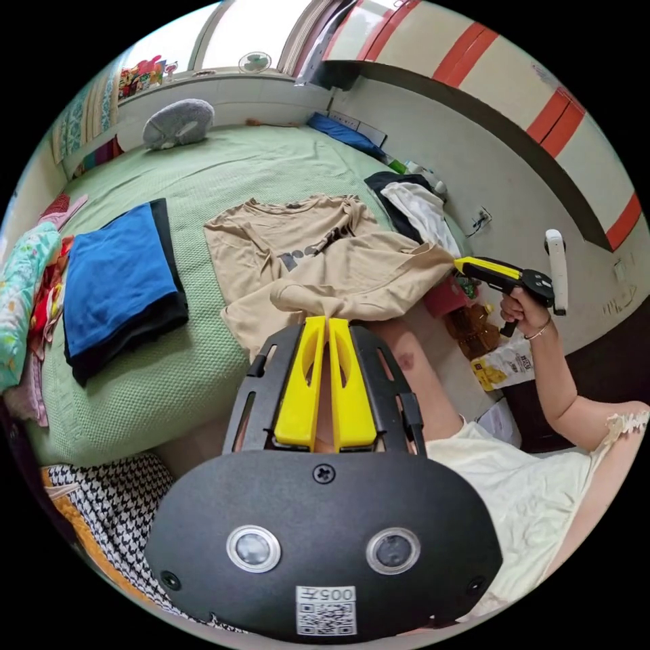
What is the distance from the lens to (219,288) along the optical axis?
0.327 meters

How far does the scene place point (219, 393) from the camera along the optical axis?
0.973ft

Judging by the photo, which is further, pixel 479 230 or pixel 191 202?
pixel 479 230

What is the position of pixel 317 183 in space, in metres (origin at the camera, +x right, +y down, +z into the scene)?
(-0.036, -0.513, 0.557)

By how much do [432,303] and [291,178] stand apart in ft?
3.624

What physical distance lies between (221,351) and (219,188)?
1.615 ft

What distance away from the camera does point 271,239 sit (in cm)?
40.8

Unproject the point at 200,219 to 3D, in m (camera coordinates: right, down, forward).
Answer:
(-0.316, -0.272, 0.363)

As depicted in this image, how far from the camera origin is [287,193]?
0.489 metres

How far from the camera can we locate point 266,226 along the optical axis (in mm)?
417

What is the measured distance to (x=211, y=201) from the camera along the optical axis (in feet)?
1.284

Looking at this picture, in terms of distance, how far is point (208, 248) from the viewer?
1.138ft

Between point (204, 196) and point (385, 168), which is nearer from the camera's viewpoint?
point (204, 196)

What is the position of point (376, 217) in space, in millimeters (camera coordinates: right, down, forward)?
(161, -373, 562)

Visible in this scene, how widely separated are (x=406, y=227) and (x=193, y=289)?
1.942ft

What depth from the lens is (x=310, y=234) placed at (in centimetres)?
44.5

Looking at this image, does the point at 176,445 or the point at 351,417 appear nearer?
the point at 351,417

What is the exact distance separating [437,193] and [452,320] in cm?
83.9

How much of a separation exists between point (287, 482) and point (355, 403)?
40mm

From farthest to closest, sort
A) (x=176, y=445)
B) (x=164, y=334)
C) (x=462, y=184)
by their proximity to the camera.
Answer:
(x=462, y=184), (x=176, y=445), (x=164, y=334)

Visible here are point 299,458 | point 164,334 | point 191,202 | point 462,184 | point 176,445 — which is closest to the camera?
point 299,458

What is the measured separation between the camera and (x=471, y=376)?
113.7 cm

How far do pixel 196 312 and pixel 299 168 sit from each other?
0.665 metres
